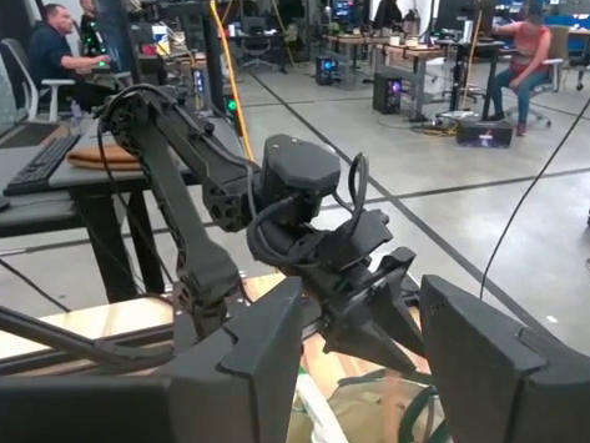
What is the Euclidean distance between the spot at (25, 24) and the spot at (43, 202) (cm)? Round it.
445
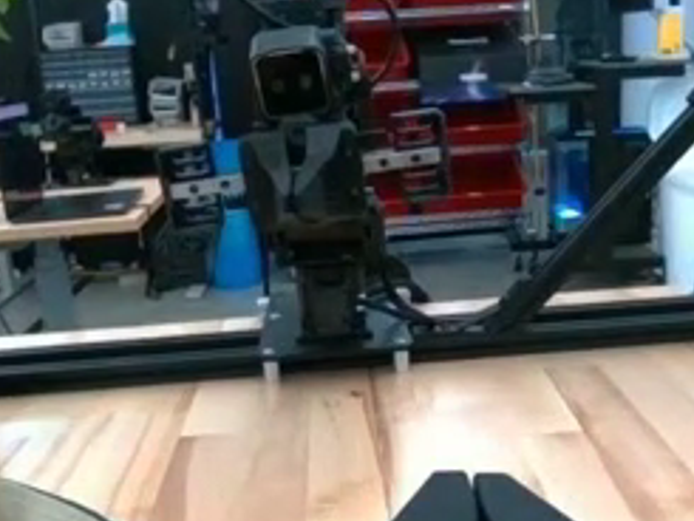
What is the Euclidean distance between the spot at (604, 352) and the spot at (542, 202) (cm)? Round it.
395
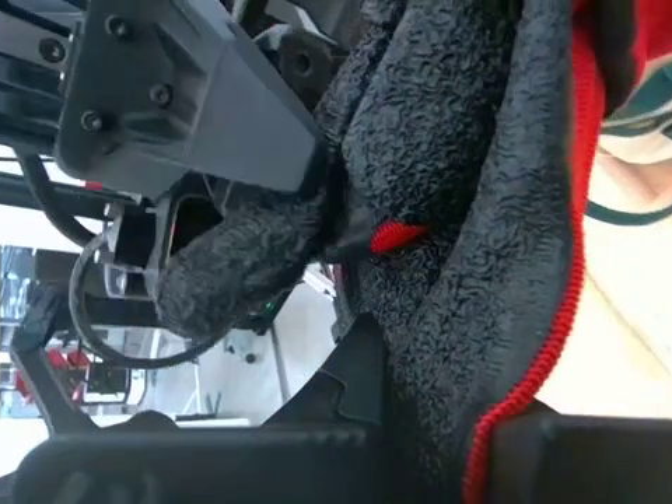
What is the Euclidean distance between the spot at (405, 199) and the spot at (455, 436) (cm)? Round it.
5
